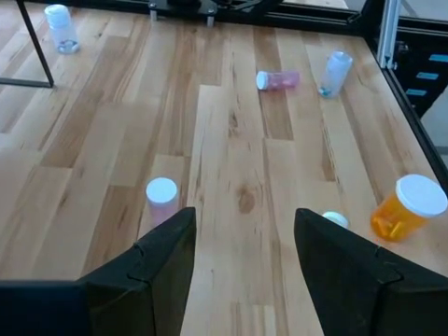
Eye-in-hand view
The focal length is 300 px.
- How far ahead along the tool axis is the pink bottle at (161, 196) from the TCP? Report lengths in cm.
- 13.8 cm
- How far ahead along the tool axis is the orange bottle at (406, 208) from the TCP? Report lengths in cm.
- 15.3 cm
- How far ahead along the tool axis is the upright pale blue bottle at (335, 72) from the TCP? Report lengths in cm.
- 35.9 cm
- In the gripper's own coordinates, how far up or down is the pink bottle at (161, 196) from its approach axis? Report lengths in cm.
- down by 5.3 cm
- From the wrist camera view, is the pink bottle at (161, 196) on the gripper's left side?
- yes
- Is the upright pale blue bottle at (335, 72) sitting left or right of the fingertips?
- right
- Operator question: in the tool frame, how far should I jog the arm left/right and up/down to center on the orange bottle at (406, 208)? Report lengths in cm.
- right by 15.8 cm, then down by 7.2 cm
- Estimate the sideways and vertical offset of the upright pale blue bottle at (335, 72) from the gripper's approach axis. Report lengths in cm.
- right by 15.0 cm, then up by 4.0 cm
